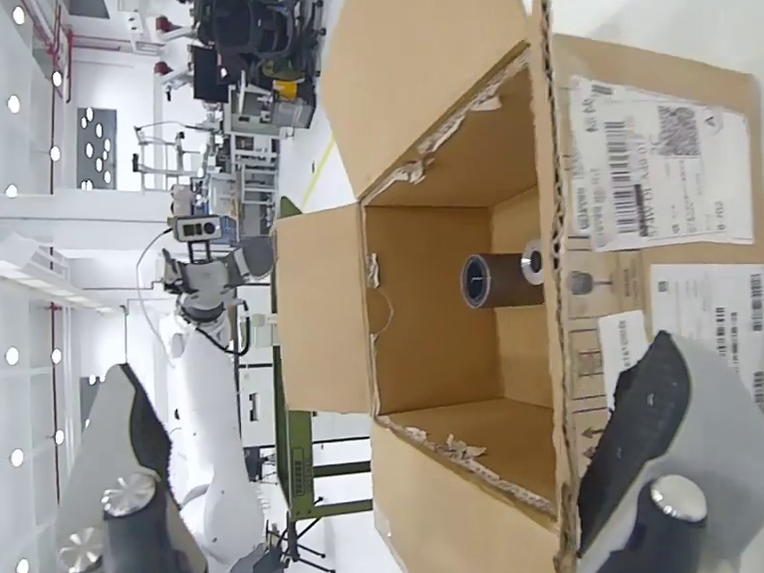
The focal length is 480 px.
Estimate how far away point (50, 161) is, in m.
6.060
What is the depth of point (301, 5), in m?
3.713
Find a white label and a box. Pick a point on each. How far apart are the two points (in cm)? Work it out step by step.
White label: pixel (666, 170), depth ≈ 22.8 cm
Box: pixel (453, 477), depth ≈ 33.1 cm
Offset across the image ≈ 20.5 cm
Depth offset = 33.1 - 22.8 = 10.3 cm
Total distance = sqrt(offset across the image^2 + depth offset^2) = sqrt(20.5^2 + 10.3^2) = 22.9 cm
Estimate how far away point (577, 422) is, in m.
0.217
